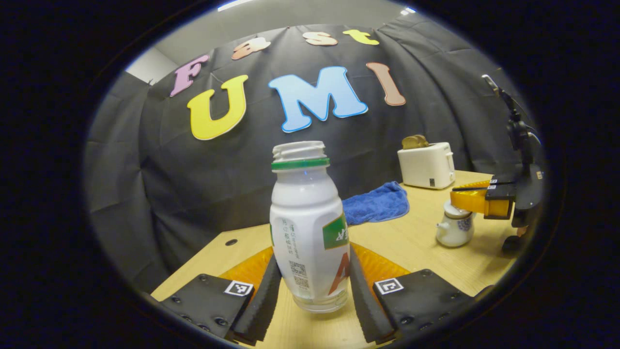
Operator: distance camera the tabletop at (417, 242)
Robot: I'd estimate 23.0 cm.
